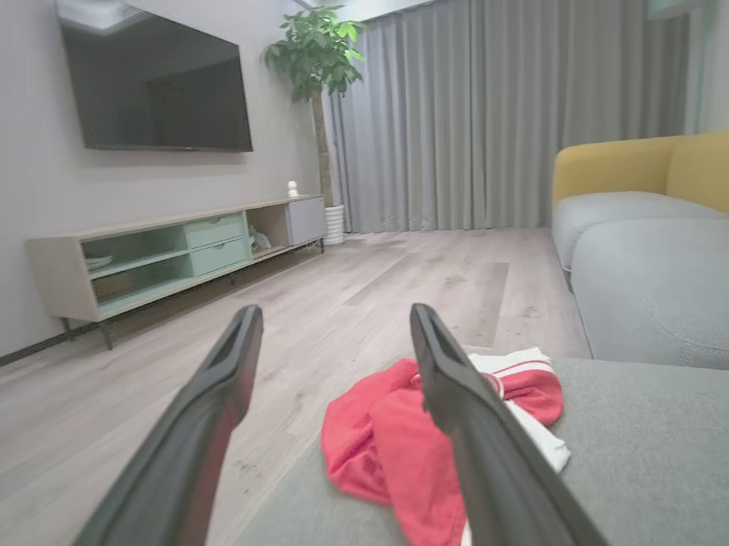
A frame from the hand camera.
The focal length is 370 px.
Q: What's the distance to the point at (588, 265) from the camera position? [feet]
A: 3.9
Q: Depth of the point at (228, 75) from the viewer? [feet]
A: 8.2
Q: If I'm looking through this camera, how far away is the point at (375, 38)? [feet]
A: 12.2
